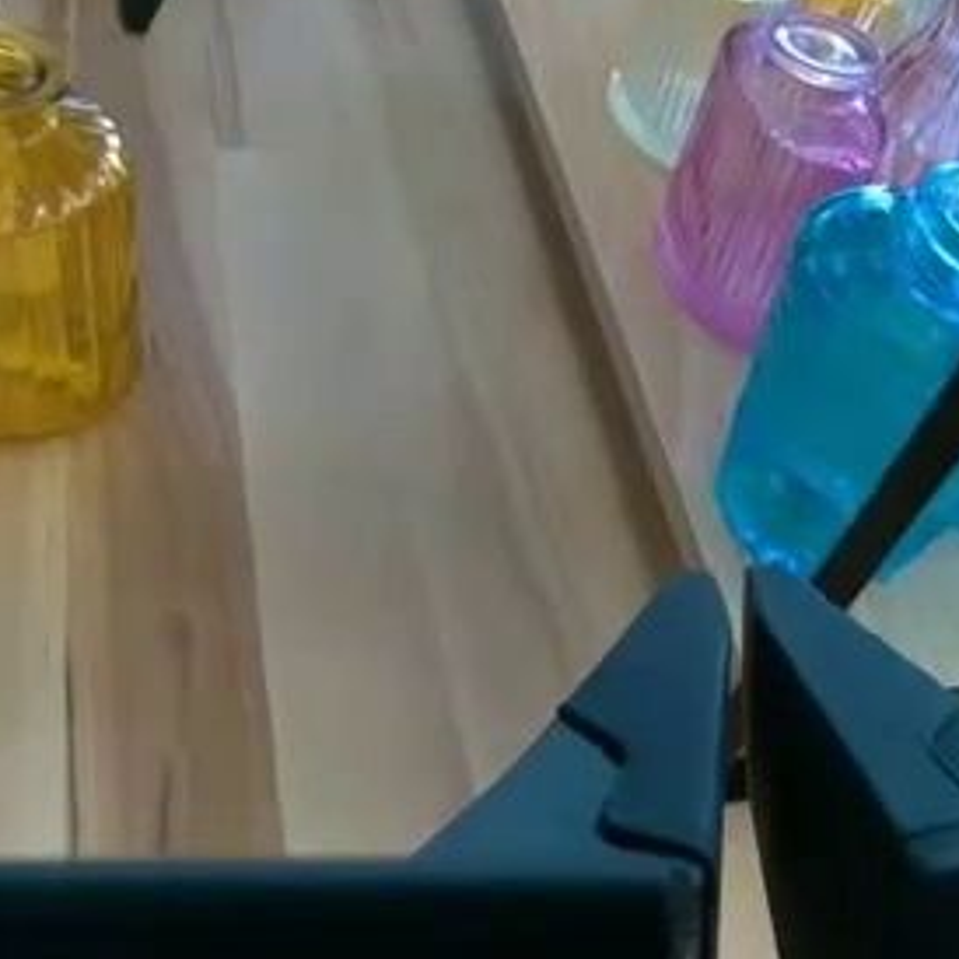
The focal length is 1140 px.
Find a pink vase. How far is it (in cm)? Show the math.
Location: (785, 141)
Edge pixels: (712, 335), (831, 17)
Size in pixels = √((831 − 712)² + (335 − 17)²) = 340 px
Physical size ≈ 9.2 cm
Depth = focal length × physical size ÷ size in pixels = 1140 × 9.2 ÷ 340 = 30.8 cm
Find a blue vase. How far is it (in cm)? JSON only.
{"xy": [908, 253], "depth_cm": 23.2}
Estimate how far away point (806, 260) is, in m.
0.25
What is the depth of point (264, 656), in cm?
27.8
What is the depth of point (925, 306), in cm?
22.8
